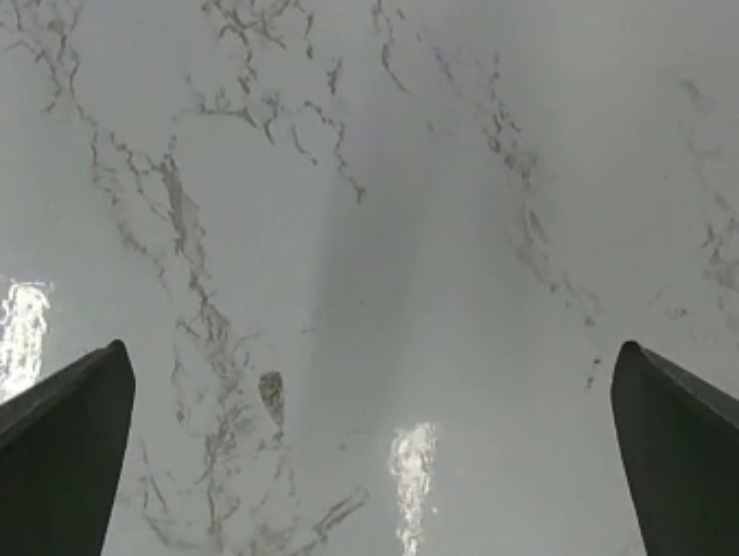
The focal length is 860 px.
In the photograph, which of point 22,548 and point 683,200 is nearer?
point 22,548

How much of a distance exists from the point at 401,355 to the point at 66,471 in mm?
137

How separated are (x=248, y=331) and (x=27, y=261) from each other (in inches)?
2.55

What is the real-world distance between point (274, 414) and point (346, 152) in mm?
78

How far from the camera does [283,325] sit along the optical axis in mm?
245

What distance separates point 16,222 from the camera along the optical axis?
9.45 inches

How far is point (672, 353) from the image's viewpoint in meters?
0.252

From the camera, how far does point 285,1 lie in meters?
0.240

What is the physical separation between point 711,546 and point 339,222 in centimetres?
15.5

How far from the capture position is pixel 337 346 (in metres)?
0.246

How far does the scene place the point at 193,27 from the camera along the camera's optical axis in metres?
0.240

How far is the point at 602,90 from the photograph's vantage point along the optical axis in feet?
0.808

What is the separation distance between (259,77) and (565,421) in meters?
0.133

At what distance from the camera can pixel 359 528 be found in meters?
0.250

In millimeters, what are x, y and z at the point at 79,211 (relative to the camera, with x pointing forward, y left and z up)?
(241, 81, 19)

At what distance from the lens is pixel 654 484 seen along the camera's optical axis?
0.424 feet

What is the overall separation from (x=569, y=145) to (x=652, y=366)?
127 mm

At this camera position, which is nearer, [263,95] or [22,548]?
[22,548]

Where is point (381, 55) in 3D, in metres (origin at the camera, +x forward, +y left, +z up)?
(0.243, -0.004, 0.064)

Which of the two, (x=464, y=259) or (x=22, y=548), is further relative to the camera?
(x=464, y=259)

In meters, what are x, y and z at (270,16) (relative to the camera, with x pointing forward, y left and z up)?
(0.240, 0.028, 0.074)
